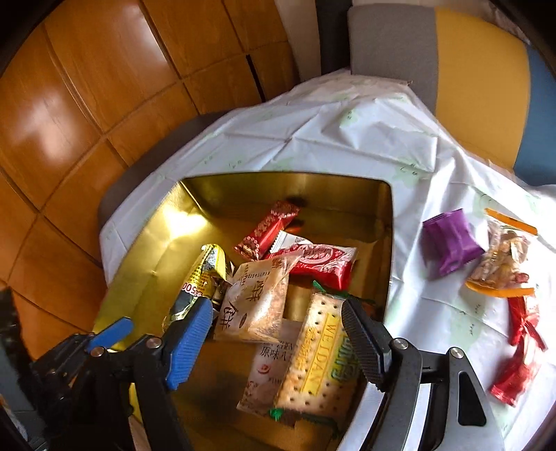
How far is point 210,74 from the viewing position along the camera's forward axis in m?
0.695

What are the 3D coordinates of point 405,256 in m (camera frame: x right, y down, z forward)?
(0.120, 0.013, 0.174)

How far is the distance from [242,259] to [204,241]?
6.7 cm

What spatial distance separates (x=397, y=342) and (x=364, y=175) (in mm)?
229

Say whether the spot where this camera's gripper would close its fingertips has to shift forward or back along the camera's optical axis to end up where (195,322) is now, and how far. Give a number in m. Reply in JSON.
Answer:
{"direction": "back", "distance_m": 0.041}

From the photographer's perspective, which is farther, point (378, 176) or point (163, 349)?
point (378, 176)

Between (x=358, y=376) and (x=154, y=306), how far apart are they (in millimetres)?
234

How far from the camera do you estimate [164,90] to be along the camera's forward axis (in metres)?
0.599

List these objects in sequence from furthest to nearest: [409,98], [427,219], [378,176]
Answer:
[409,98] → [378,176] → [427,219]

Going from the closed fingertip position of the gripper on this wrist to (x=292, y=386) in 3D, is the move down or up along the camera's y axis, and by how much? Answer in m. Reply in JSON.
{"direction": "down", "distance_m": 0.053}

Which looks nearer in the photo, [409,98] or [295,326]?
[295,326]

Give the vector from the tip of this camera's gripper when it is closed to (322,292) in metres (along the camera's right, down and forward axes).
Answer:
(0.032, 0.000, 0.019)

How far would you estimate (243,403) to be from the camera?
132 mm

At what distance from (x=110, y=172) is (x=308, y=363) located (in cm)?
86.2

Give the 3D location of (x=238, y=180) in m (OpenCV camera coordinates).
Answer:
(-0.045, -0.074, 0.248)

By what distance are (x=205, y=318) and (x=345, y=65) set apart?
3.522 feet

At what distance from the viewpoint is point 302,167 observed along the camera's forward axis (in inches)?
11.42

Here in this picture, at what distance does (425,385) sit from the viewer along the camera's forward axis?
110 mm

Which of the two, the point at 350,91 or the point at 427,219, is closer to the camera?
the point at 427,219

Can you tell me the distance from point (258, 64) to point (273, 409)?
4.158 feet

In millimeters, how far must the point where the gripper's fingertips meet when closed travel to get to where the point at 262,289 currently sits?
32

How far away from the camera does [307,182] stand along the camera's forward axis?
0.697 feet

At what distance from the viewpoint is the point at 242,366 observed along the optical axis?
0.534ft

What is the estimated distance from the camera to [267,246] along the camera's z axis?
0.215 meters

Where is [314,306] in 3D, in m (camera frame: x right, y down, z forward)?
(0.026, 0.044, 0.141)

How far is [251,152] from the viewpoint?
0.356 m

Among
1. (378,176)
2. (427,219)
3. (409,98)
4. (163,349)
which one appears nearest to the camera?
(163,349)
